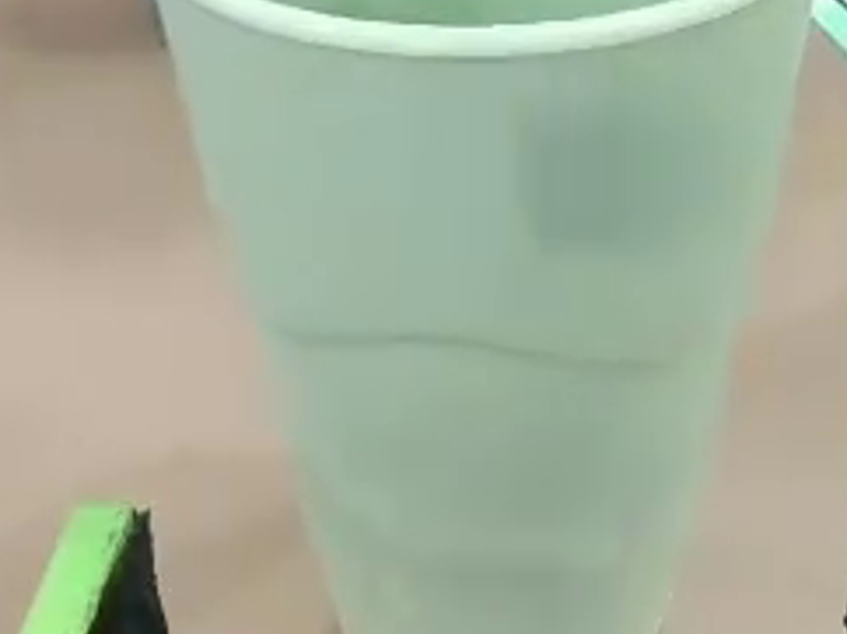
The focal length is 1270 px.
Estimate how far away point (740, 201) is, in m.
0.157
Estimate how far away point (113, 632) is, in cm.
11.7
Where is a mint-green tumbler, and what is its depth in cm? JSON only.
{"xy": [519, 222], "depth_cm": 13.9}
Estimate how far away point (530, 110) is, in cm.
12.9
